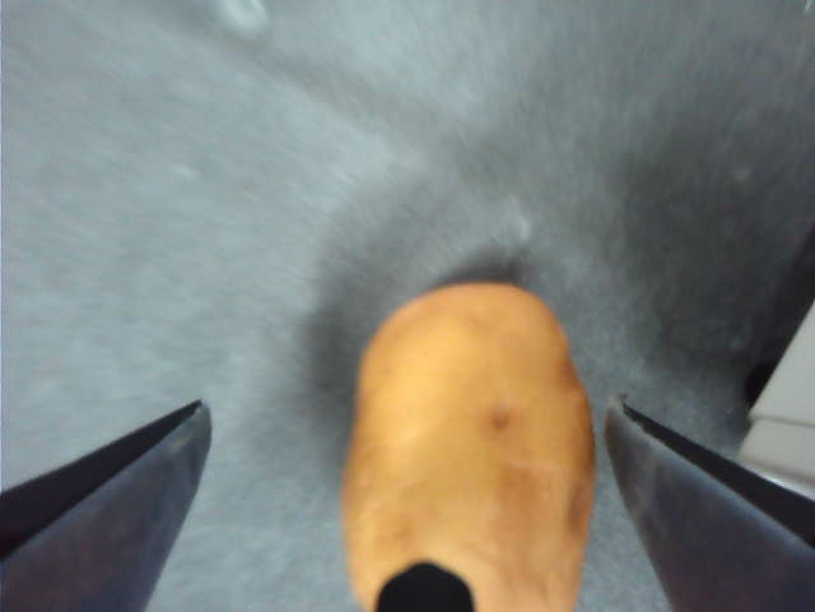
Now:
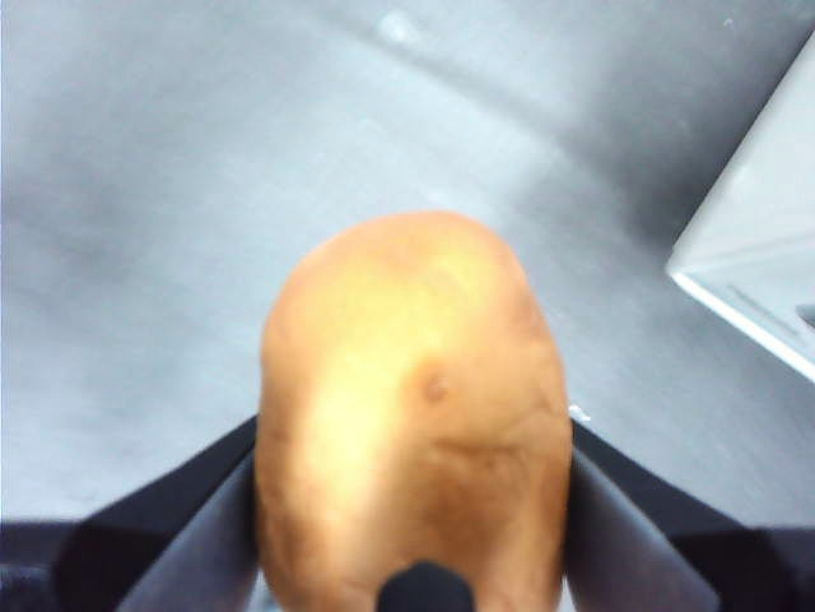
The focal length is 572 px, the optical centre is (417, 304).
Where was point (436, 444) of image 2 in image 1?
moved
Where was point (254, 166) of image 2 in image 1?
out of view
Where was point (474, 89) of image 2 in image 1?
[365, 92]
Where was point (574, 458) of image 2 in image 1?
on the gripper
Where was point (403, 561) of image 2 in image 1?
moved
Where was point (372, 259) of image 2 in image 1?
moved
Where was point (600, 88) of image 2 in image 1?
[589, 88]
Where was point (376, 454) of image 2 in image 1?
moved
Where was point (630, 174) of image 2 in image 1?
[647, 238]
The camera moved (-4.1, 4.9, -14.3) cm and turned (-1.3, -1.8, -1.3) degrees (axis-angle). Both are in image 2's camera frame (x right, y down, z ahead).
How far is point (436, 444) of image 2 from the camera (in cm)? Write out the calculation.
In image 1: it moved, so can't triangulate
Depth: about 8.3 cm
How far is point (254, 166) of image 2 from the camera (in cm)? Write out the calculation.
In image 1: out of view, so can't triangulate
Depth: about 31.5 cm
